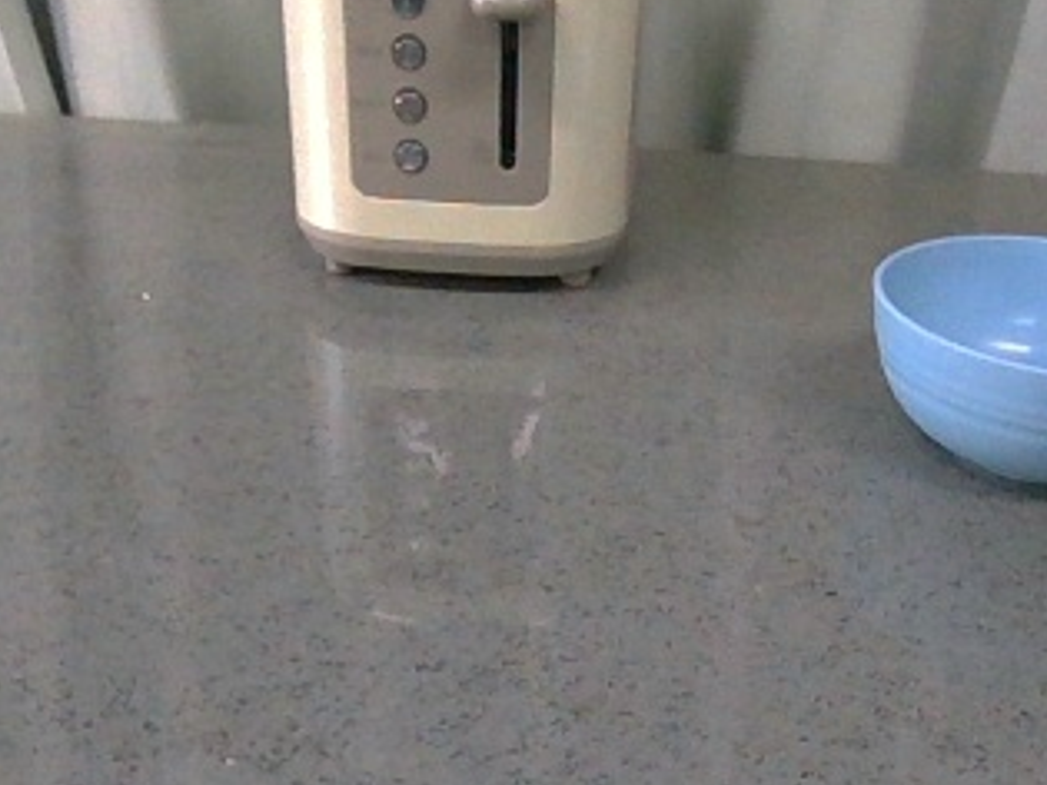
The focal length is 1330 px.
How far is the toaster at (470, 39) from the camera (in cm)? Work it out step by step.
Real span ≈ 14.0 cm
Edge pixels: (287, 33), (635, 46)
Apparent span = √((635 - 287)² + (46 - 33)²) = 348 px
Distance from the camera = focal length · real span / apparent span = 1330 · 14.0 / 348 = 53.5 cm
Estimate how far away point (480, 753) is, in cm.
33.0
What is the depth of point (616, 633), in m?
0.375
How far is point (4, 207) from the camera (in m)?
0.687
